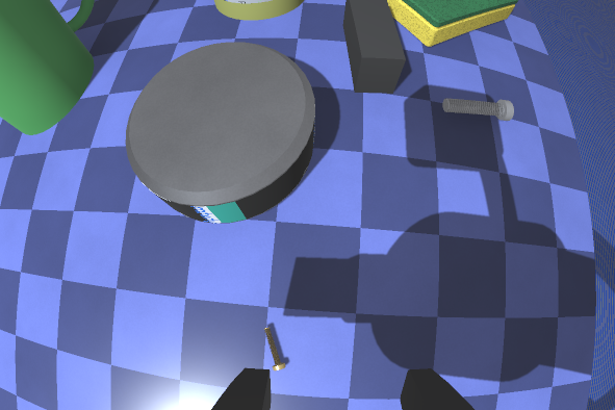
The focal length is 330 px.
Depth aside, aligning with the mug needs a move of 16.2 cm to the left and 11.9 cm up.
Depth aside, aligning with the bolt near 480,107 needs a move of 8.7 cm to the right and 8.1 cm up.
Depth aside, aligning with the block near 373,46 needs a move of 2.3 cm to the right and 10.6 cm up.
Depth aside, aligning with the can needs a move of 4.1 cm to the left and 6.2 cm up.
